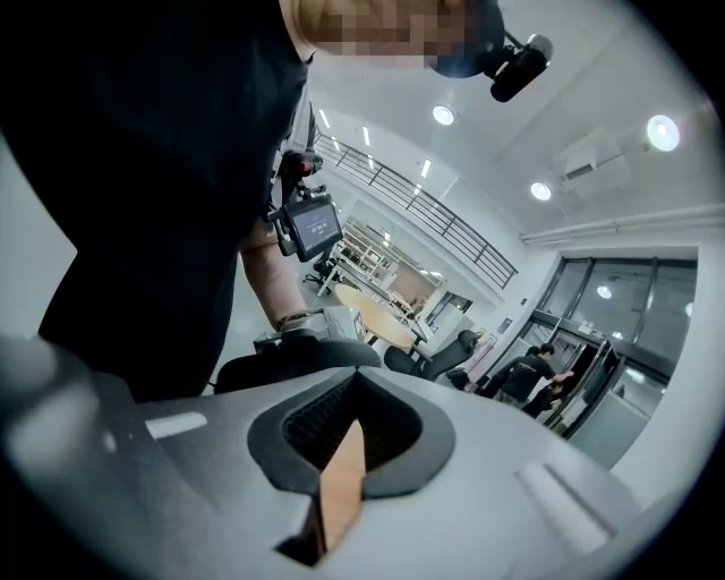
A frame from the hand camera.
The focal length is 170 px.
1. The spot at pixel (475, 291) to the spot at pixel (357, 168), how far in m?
4.49
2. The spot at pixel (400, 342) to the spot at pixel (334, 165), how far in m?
4.57
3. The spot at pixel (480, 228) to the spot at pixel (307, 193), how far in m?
4.69
